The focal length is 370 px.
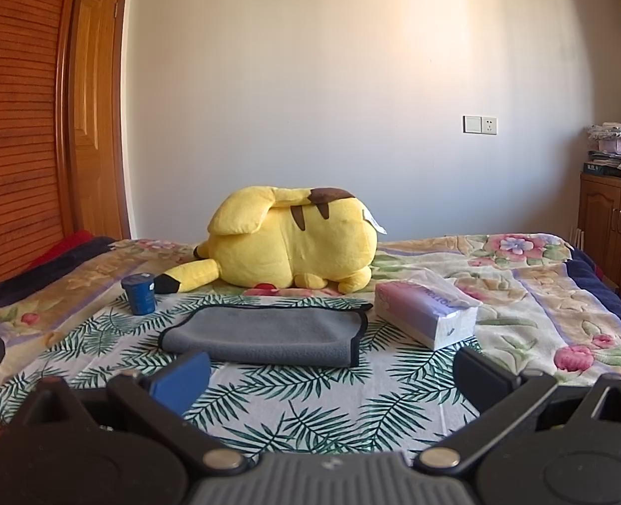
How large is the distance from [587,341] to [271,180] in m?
1.588

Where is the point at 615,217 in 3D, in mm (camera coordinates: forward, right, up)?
(1196, 1320, 169)

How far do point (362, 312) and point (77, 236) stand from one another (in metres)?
0.897

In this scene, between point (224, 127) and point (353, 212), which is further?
point (224, 127)

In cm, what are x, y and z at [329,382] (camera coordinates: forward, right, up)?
(43.2, 2.2, -15.8)

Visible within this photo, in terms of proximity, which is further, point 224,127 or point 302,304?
point 224,127

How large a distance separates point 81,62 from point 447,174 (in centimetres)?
195.7

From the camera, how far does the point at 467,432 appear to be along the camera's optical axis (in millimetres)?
60

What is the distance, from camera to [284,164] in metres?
1.801

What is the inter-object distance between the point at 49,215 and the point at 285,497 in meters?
1.144

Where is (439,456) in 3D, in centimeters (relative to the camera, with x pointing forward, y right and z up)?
(5.4, 2.2, -3.5)

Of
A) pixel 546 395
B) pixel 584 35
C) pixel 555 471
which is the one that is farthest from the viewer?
pixel 584 35

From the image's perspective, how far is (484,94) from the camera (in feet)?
4.996

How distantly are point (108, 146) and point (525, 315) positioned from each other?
6.745 ft

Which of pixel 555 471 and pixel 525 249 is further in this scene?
pixel 525 249

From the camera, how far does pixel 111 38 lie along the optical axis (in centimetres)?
163.9

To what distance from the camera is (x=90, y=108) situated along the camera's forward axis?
1.588 metres

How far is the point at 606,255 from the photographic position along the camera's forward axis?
1282 millimetres

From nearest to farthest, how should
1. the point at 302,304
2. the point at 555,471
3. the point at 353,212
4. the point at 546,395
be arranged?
the point at 555,471 < the point at 546,395 < the point at 302,304 < the point at 353,212

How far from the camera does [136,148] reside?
75.35 inches

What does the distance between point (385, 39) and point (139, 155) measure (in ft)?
4.806

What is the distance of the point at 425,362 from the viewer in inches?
18.25

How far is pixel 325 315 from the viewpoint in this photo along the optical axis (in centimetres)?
59.2
